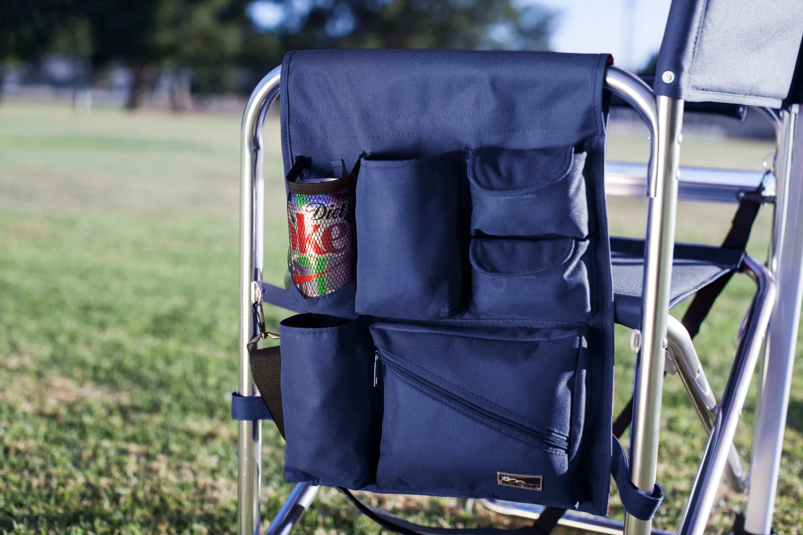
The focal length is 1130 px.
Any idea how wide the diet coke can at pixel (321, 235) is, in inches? I'd put it at 2.6 inches.
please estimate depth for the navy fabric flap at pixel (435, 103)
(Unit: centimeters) 114.1 centimeters from the camera.
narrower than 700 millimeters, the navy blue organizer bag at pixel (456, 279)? Yes.
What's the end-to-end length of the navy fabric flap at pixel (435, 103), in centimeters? It's about 32.3 centimeters long.
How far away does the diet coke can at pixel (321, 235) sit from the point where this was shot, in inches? Looks like 45.6 inches.
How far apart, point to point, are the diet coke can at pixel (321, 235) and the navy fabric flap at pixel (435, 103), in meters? Estimated: 0.177 meters.
